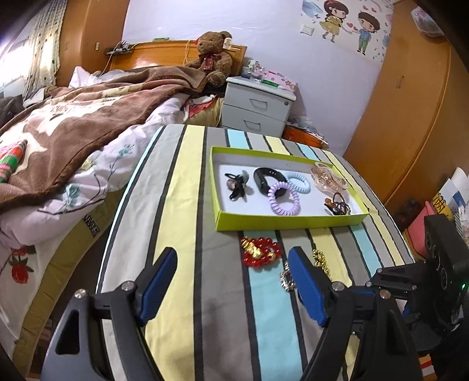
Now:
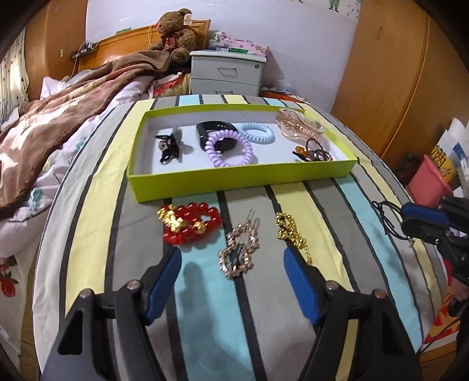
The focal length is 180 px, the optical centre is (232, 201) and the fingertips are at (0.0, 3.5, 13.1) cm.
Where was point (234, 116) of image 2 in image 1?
[280, 164]
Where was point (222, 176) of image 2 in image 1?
[281, 221]
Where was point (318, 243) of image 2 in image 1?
[337, 272]
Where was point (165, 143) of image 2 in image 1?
[234, 183]
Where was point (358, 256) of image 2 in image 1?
[362, 283]
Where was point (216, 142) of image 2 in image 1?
[276, 191]
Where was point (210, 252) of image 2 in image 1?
[274, 273]
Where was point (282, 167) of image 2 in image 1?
[321, 218]
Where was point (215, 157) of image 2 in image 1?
[274, 203]
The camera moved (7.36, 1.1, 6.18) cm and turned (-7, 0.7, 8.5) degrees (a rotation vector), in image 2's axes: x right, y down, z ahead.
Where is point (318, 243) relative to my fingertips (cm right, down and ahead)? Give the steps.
In image 1: (337, 272)
Lens distortion: too large to triangulate
Depth ~ 15.4 cm
Right of the camera ~ 8.2 cm
Down from the camera ~ 3.9 cm
Offset = (right, down, depth) - fingertips = (8.2, 3.9, 15.4) - (0.0, 3.5, 13.1) = (8.2, 0.4, 2.3) cm
Is that point where the fingertips would close? no
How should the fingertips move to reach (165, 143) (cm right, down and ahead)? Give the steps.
In image 1: (234, 183)
Lens distortion: too large to triangulate
Depth ~ 19.7 cm
Right of the camera ~ -7.9 cm
Down from the camera ~ -7.0 cm
Offset = (right, down, depth) - fingertips = (-7.9, -7.0, 19.7) - (0.0, 3.5, 13.1) = (-7.9, -10.5, 6.6) cm
Is that point where the fingertips would close? no
